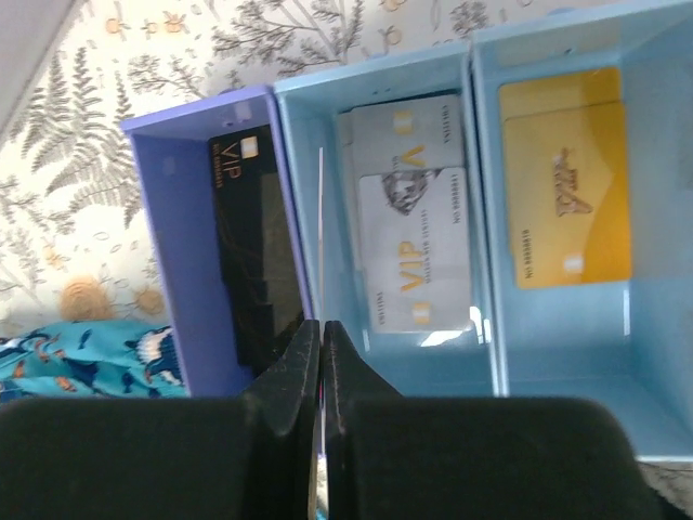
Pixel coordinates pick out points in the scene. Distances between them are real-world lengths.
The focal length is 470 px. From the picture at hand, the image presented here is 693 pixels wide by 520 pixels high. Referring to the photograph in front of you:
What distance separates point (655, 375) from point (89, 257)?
13.34 inches

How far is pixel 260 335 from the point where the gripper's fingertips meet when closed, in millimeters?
128

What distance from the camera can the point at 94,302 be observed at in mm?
322

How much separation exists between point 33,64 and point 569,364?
37.7cm

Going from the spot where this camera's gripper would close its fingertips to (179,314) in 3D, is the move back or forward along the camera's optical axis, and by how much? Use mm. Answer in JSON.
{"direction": "forward", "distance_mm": 79}

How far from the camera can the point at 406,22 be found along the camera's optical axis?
0.241 meters

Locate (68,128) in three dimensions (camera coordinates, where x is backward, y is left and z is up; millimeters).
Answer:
(-301, 184, 87)

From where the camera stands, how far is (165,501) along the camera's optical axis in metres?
0.028

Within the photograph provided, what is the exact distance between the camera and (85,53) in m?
0.288

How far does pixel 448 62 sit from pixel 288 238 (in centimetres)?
12.3

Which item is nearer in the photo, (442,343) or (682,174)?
(682,174)

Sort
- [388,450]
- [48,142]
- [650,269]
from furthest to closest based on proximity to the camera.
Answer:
[48,142], [650,269], [388,450]

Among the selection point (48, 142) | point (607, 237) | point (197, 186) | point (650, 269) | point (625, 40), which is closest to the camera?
point (625, 40)

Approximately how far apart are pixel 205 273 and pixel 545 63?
198mm

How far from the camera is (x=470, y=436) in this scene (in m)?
0.032

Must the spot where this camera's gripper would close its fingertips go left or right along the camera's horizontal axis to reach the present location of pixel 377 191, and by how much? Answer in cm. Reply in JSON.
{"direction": "right", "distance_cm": 2.3}

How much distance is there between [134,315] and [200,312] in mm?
99

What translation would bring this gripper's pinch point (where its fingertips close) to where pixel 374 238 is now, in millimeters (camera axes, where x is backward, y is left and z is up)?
(-103, -21, 32)

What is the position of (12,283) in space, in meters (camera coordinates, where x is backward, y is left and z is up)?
(-0.338, 0.251, -0.017)

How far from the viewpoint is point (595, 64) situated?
0.715 ft

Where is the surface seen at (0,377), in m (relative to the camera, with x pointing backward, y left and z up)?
(-0.308, 0.238, -0.081)

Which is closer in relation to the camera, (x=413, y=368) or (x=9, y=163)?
(x=413, y=368)

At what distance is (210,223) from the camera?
0.867 ft

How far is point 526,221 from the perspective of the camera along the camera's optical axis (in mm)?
237

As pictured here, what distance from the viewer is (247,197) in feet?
0.860

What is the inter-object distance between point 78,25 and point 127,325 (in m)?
0.192
